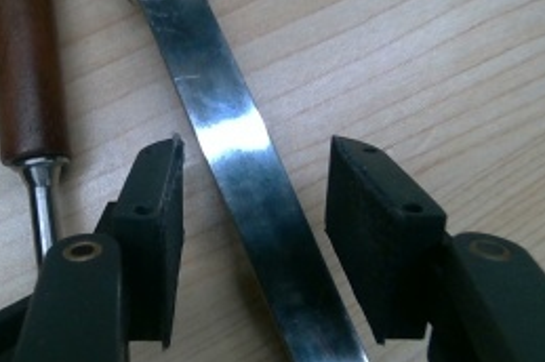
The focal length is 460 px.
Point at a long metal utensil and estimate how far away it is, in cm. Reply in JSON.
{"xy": [240, 182], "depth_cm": 9.1}
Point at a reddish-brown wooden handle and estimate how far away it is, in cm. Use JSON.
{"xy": [19, 32], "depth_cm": 11.5}
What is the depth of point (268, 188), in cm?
9.1
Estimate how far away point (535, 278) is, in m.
0.060
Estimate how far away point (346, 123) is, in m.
0.129
